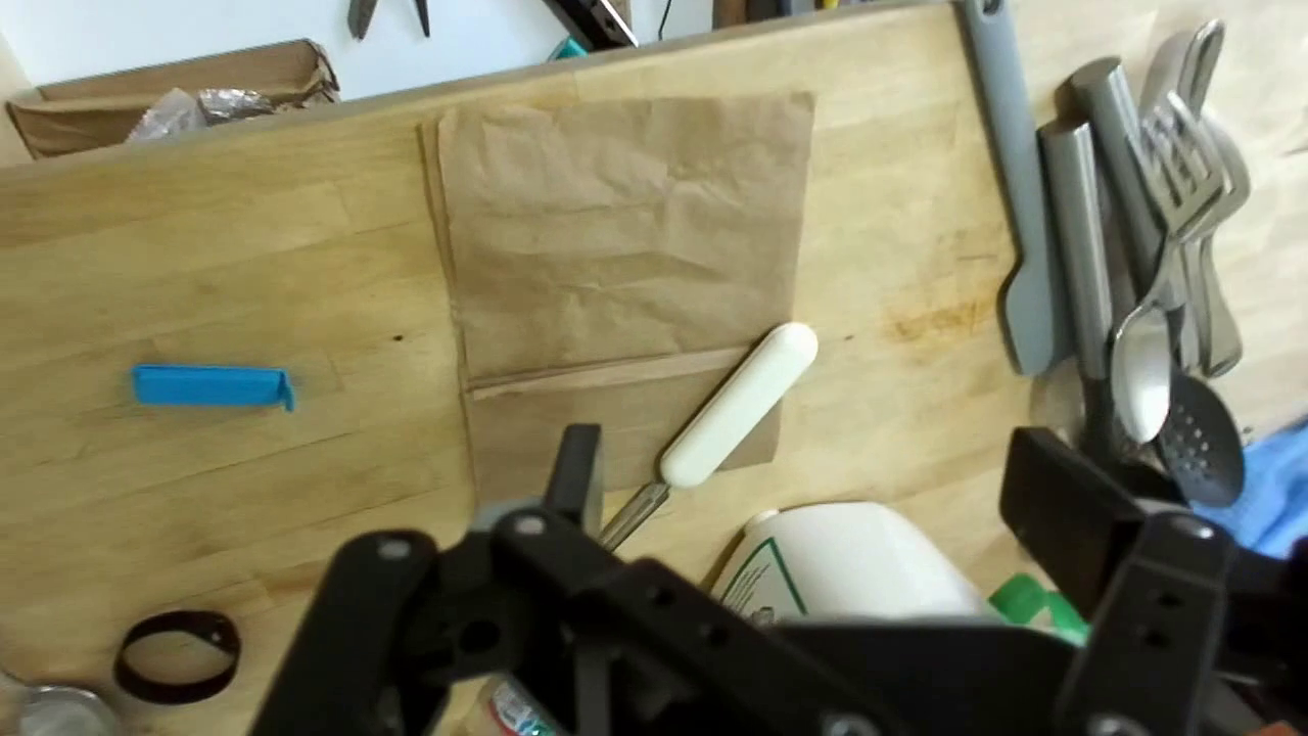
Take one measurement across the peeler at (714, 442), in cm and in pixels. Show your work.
Physical size ≈ 3.1 cm
Endpoints: (689, 420), (730, 456)
Size in the image = √((730 - 689)² + (456 - 420)²) = 55 px
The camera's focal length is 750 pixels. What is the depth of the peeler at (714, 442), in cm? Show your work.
Distance from the camera = focal length × physical size / size in the image = 750 × 3.1 / 55 = 42.3 cm
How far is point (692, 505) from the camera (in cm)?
44.3
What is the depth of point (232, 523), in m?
0.364
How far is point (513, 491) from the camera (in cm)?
39.8
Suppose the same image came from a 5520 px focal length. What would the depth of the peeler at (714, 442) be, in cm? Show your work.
Distance from the camera = focal length × physical size / size in the image = 5520 × 3.1 / 55 = 311.1 cm
